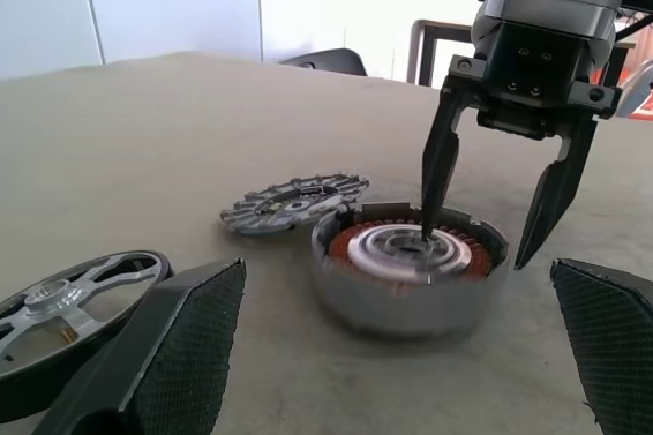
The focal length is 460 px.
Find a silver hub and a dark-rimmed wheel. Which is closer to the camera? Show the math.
Silver hub: at (393, 253), depth ≈ 22.5 cm
Dark-rimmed wheel: at (47, 330), depth ≈ 16.0 cm
Depths: 16.0 < 22.5
Answer: dark-rimmed wheel
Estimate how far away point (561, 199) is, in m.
0.206
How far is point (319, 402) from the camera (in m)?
0.173
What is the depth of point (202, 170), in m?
0.361
